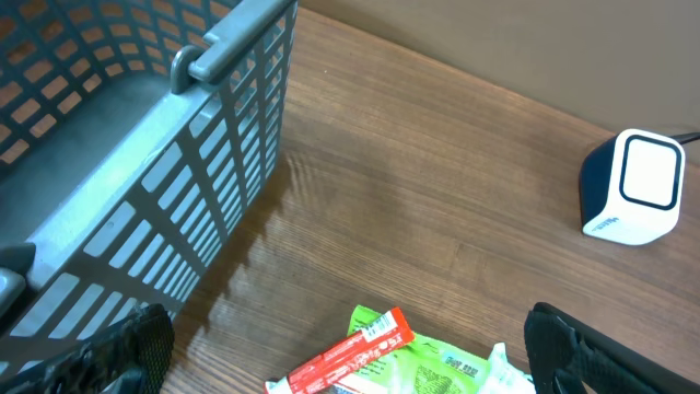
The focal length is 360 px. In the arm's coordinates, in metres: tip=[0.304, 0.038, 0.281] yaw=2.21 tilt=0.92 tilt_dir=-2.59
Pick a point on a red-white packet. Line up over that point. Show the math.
Red-white packet: at (385, 335)
Going straight down, the gripper lands at: (312, 359)
Error right in the image ≈ 0.068 m
Error up in the image ≈ 0.021 m
Image right, in the arm's axes = (cos(yaw), sin(yaw)) = (cos(2.21), sin(2.21)) = (-0.597, 0.803)
Image up, in the arm's axes = (-sin(yaw), cos(yaw)) = (-0.803, -0.597)
Move = error right × image right + error up × image up = 0.068 × (-0.597, 0.803) + 0.021 × (-0.803, -0.597) = (-0.057, 0.042) m
Target = tip + move = (0.304, 0.038) + (-0.057, 0.042) = (0.247, 0.080) m
Distance to move = √((-0.057)² + 0.042²) = 0.071 m
Lined up before the move (within 0.02 m)? 0.071 ≥ 0.02, so no
